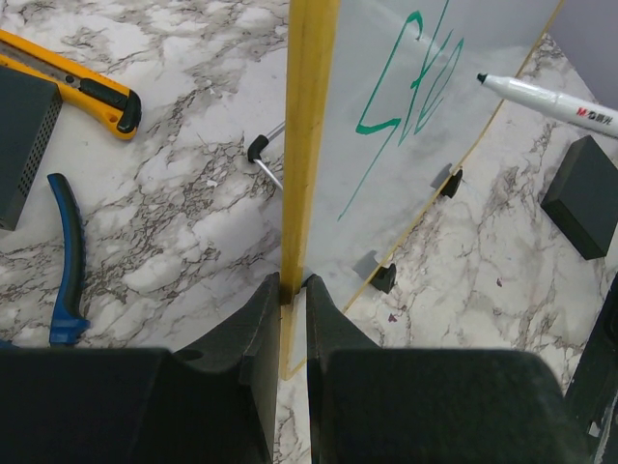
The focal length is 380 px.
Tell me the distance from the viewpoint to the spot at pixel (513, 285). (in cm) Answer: The depth is 42.1 cm.
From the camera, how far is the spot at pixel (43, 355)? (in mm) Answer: About 35 mm.
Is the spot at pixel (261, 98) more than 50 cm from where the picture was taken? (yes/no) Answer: No.
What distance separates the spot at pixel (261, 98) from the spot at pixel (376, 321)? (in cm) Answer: Straight line: 22.7 cm.
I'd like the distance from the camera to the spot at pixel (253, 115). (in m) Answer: 0.338 m or so.
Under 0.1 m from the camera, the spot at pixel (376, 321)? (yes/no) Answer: No.
